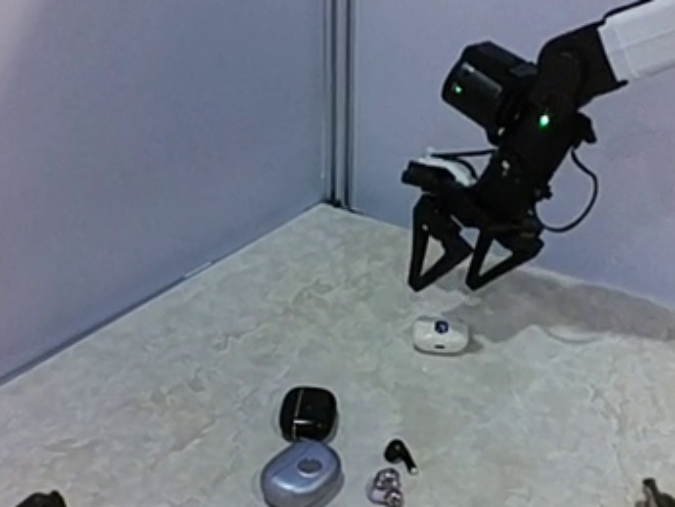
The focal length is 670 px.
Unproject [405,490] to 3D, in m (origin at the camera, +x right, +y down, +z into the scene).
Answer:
(0.050, 0.177, 0.476)

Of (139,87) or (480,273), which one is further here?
(480,273)

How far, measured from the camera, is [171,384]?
580 millimetres

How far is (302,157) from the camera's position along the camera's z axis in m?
0.90

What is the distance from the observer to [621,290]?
0.72m

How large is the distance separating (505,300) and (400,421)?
8.99 inches

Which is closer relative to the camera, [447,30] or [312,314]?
[312,314]

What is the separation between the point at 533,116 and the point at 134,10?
38.9 centimetres

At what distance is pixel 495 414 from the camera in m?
0.55

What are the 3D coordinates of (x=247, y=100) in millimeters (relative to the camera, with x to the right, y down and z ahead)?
(-108, -181, 776)

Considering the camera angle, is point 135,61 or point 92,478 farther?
point 135,61

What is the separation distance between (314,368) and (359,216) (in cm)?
33.3

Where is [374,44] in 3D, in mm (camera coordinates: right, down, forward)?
(50, -282, 867)

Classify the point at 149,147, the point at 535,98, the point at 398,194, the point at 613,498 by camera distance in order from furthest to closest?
the point at 398,194, the point at 149,147, the point at 535,98, the point at 613,498

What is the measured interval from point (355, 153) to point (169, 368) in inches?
18.68

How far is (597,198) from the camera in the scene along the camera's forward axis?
759mm

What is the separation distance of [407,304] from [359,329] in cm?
7.0

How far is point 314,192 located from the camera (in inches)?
37.38

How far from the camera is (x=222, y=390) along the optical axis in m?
0.58

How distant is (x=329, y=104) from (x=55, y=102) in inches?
17.34

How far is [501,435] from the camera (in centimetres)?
52.4

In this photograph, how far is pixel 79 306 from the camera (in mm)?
647

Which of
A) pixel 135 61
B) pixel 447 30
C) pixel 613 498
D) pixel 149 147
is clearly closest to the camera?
pixel 613 498
